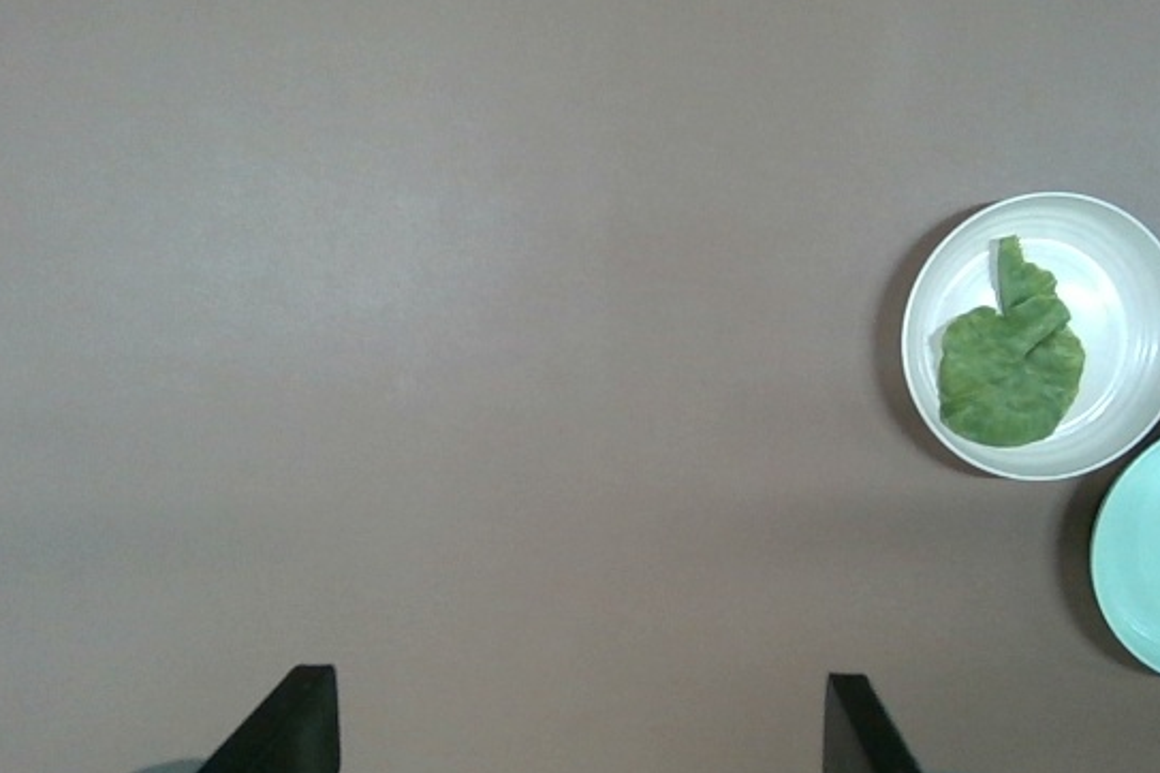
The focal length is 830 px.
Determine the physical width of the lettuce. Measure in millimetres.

99 millimetres

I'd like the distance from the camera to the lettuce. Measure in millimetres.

571 millimetres

